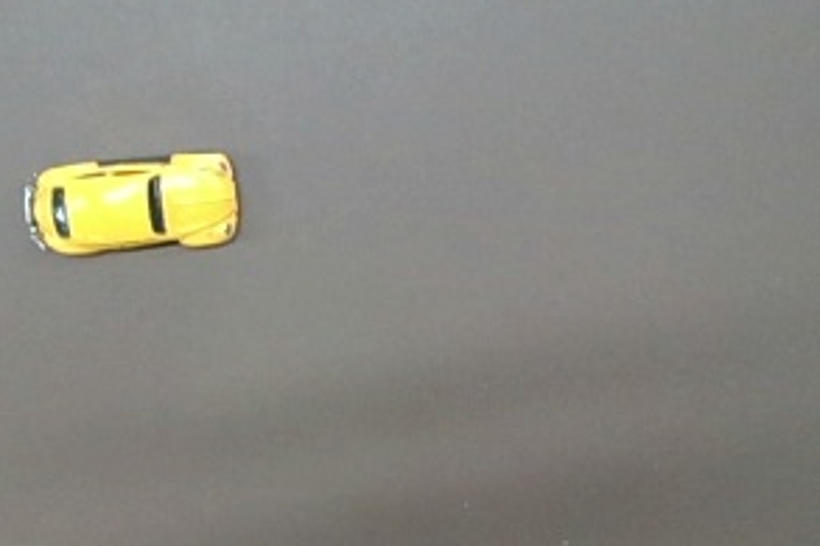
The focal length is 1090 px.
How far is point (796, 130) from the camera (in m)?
0.554
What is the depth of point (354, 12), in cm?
54.9
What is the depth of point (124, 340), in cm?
59.5
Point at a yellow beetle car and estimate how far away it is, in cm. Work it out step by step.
Pixel: (127, 200)
Edges: (27, 211), (236, 197)
Apparent size = √((236 - 27)² + (211 - 197)²) = 209 px
Real size ≈ 10.8 cm
Depth = focal length · real size / apparent size = 1090 · 10.8 / 209 = 56.3 cm
